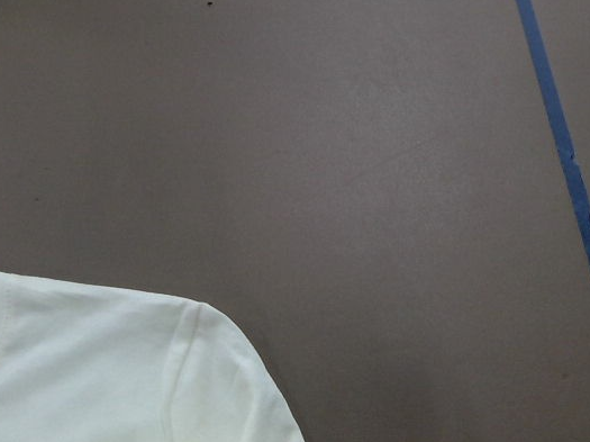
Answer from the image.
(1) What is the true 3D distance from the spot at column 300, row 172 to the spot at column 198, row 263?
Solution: They're about 82 mm apart.
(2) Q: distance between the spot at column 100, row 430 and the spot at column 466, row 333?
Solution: approx 201 mm
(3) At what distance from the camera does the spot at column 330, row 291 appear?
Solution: 292 mm or so.
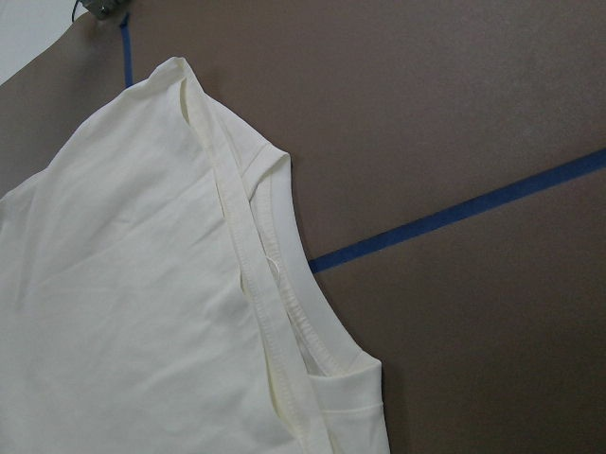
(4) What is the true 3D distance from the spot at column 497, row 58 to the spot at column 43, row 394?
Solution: They're about 448 mm apart.
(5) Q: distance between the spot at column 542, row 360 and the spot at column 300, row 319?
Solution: approx 141 mm
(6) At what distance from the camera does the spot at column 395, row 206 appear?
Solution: 283 mm or so.
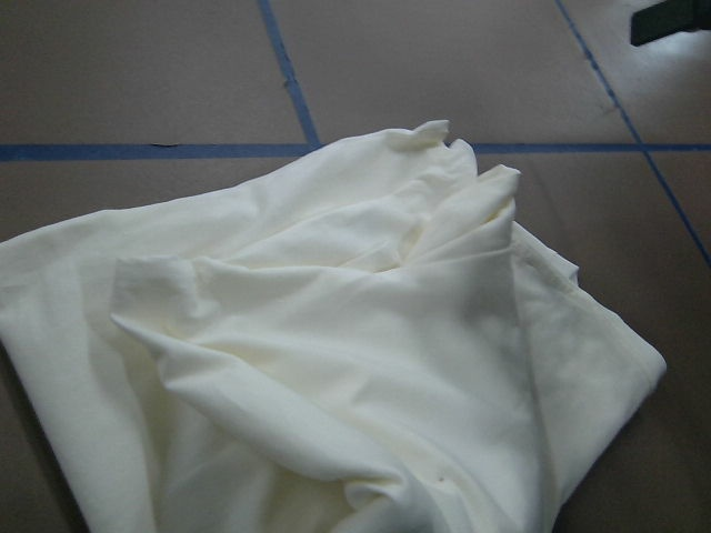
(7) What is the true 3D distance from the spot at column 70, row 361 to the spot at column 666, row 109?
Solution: They're about 682 mm apart.
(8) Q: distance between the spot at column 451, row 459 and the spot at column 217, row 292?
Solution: approx 146 mm
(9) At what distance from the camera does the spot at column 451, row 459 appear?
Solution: 265 mm or so.
